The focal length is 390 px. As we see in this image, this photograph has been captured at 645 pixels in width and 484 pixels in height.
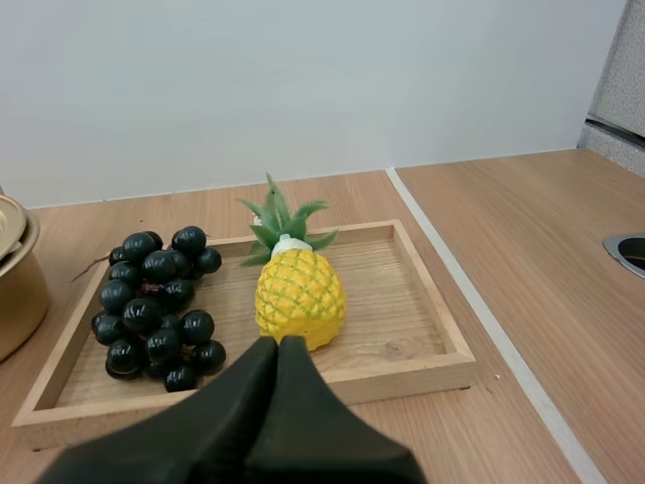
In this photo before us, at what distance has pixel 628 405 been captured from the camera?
22.5cm

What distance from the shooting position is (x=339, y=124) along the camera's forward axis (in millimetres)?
454

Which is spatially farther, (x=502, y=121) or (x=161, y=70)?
(x=502, y=121)

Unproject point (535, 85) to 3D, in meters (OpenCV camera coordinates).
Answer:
(0.250, -0.191, 0.460)

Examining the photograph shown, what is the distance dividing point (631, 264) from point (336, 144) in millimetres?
314

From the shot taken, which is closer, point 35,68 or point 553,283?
point 553,283

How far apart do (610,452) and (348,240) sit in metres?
0.227

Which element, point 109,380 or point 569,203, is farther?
point 569,203

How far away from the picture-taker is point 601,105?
18.92 inches

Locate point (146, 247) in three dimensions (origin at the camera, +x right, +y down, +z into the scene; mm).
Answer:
(-123, 1, 268)

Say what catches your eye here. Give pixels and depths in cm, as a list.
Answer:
- pineapple [300, 292]: 22.7 cm
- grapes [156, 308]: 23.5 cm

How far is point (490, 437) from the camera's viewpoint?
0.214 meters

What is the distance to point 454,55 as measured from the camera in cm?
42.7

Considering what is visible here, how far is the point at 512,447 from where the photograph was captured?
0.209m

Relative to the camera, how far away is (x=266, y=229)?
0.946 feet

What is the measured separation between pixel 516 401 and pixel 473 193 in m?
0.259

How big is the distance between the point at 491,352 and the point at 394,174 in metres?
0.272

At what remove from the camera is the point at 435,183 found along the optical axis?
457mm
